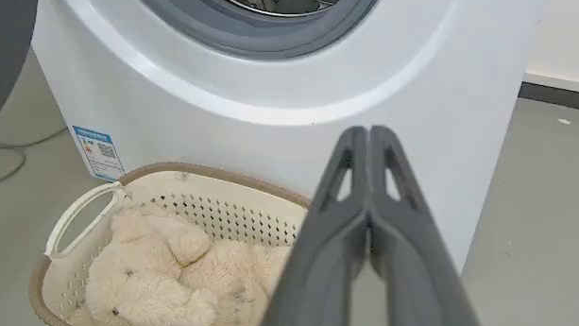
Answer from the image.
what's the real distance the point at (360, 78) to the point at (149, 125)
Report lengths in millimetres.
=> 322 millimetres
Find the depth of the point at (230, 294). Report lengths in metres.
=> 0.562 metres
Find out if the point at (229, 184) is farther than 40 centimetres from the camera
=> Yep
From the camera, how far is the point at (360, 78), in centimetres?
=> 50.2 centimetres
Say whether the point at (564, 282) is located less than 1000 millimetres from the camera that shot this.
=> Yep
